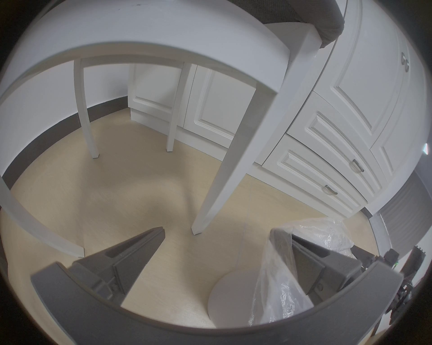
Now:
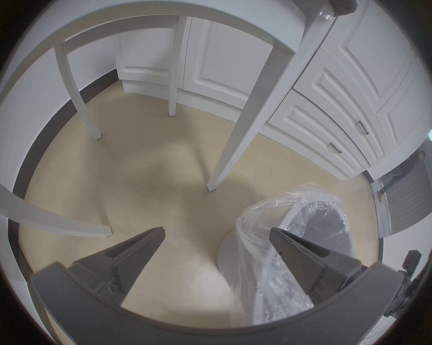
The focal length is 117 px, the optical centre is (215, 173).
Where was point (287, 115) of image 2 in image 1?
[281, 159]
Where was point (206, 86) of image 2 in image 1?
[204, 128]
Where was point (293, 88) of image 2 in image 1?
[286, 133]
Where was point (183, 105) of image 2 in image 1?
[181, 142]
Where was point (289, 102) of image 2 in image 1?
[282, 147]
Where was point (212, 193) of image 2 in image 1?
[197, 236]
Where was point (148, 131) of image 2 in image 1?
[142, 163]
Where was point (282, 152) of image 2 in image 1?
[275, 196]
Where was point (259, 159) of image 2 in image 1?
[251, 203]
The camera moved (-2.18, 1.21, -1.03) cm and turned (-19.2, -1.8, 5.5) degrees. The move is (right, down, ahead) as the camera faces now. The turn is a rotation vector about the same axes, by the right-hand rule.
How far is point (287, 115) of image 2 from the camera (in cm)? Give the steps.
In image 1: (281, 159)
Lens distortion: too large to triangulate
Depth ≈ 41.3 cm
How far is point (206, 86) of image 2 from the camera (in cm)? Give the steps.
In image 1: (204, 128)
Lens distortion: too large to triangulate
Depth ≈ 40.6 cm
